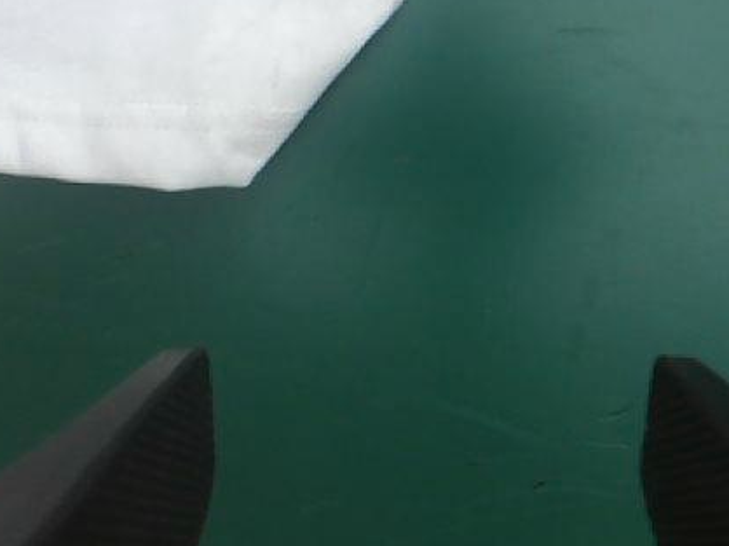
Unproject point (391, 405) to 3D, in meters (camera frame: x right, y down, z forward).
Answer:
(0.008, 0.037, 0.246)

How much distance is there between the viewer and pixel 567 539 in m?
0.25

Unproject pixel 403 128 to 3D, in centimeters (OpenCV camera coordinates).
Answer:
(1.0, -3.7, 22.0)

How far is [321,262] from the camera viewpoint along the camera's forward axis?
234mm

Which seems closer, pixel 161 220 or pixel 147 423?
pixel 147 423

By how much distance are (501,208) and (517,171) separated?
0.01 meters

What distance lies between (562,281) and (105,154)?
12.5 centimetres

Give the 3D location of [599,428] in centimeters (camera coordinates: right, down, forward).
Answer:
(6.5, 4.3, 24.2)

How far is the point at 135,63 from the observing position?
8.61 inches

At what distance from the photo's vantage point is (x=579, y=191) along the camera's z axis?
0.22 metres

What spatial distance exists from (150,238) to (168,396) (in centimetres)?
13.6

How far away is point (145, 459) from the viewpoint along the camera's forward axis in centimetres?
10.0

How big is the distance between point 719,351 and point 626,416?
0.101 feet

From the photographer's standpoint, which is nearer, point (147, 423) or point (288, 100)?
point (147, 423)

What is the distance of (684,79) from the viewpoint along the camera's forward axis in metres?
0.21

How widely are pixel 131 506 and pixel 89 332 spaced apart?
15.6 cm

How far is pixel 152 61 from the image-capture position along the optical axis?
21.8 centimetres

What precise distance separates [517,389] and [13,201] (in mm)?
145

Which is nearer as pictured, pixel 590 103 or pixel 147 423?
pixel 147 423

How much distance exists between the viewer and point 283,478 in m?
0.26

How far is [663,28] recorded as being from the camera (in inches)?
8.16
